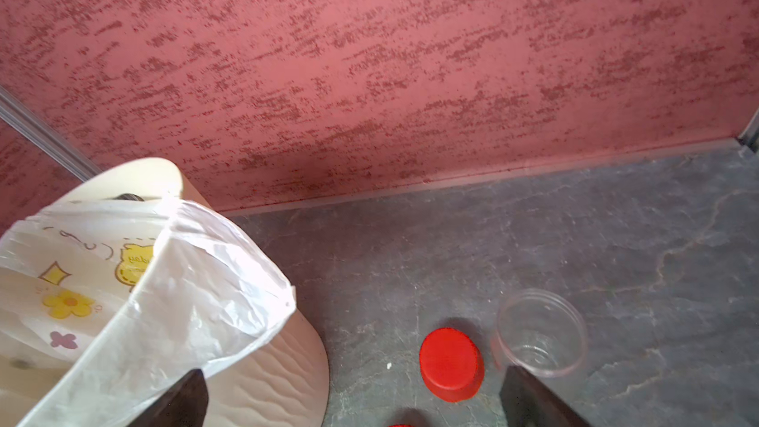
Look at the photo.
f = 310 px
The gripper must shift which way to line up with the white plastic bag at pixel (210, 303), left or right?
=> Left.
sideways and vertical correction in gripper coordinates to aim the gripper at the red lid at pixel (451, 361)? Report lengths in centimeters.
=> 10.9 centimeters to the right / 19.8 centimeters down.
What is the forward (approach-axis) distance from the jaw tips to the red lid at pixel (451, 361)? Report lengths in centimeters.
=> 17.3 centimeters.
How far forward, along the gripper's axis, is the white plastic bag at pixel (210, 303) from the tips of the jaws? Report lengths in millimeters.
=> 87 millimeters.
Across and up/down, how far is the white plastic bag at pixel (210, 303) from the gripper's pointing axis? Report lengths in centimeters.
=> 9.1 centimeters to the left / 4.5 centimeters down.
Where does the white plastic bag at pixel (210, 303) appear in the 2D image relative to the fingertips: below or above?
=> Above.
